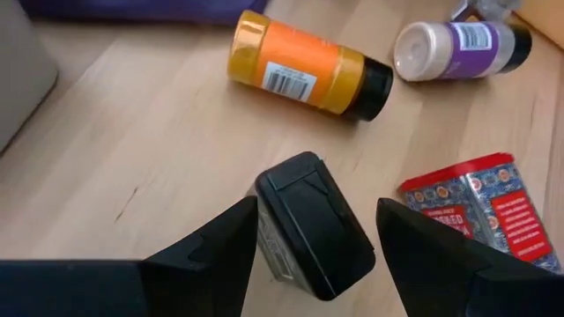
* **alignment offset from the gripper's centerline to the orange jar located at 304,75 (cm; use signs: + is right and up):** [0.3, 4.5]
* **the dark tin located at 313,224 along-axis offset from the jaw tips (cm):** 0.6
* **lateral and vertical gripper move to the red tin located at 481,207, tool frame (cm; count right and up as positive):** [10.0, -2.3]
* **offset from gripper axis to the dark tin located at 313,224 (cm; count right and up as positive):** [0.2, -1.0]
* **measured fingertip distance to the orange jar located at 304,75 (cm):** 11.1
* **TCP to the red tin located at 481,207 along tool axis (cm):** 4.5
